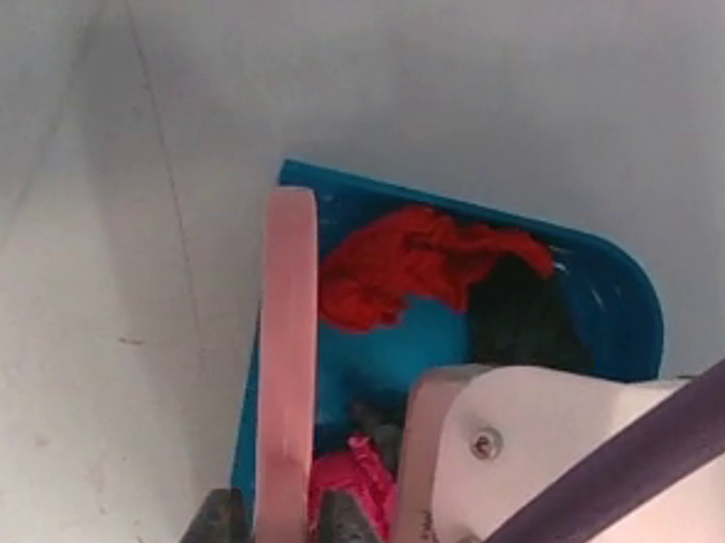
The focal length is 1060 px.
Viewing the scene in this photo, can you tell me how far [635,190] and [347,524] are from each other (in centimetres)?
23.9

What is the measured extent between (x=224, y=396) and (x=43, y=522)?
0.060 meters

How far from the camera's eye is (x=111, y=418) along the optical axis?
11.04 inches

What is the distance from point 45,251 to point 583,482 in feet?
0.634

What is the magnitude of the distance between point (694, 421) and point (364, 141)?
0.213 meters

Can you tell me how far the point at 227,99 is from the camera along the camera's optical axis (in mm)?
290

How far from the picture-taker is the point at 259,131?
0.964 ft

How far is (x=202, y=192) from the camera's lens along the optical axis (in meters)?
0.288

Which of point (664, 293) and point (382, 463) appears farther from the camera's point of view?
point (664, 293)

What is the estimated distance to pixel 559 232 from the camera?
1.036 ft

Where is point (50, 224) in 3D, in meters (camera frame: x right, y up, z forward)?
(-0.081, 0.012, 0.273)

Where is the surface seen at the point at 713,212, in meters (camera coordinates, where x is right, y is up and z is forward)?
(0.114, 0.018, 0.356)

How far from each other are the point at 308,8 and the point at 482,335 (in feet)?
0.343

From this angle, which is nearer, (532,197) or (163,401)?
(163,401)

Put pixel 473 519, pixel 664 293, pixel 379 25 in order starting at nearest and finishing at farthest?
1. pixel 473 519
2. pixel 379 25
3. pixel 664 293

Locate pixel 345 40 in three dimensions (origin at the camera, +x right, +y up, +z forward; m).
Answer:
(-0.006, 0.063, 0.303)

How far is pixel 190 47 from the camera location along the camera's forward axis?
0.938 feet

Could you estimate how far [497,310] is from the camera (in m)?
0.312

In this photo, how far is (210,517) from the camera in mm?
126

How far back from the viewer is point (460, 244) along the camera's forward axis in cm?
30.7

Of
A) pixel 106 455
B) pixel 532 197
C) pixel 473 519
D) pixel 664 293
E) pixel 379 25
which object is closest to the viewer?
pixel 473 519

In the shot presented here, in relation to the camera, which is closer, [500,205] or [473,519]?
[473,519]

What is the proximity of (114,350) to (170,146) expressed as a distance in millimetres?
56
